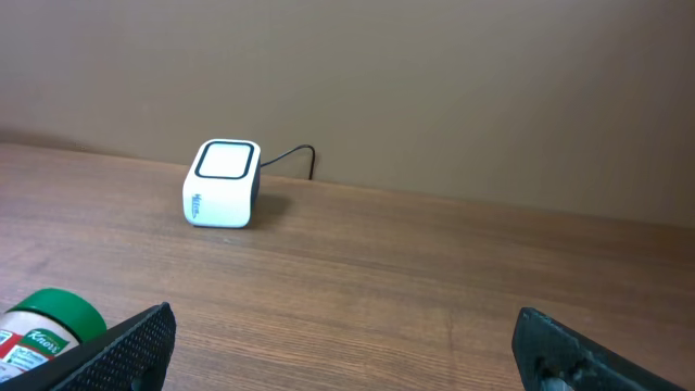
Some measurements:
Quick one: depth of the white barcode scanner at (x=223, y=179), in centimeters? Number only.
=> 47.2
If the gripper moves 7 cm in the direction it points, is it still short of the jar at (x=54, y=320), or not?
=> Yes
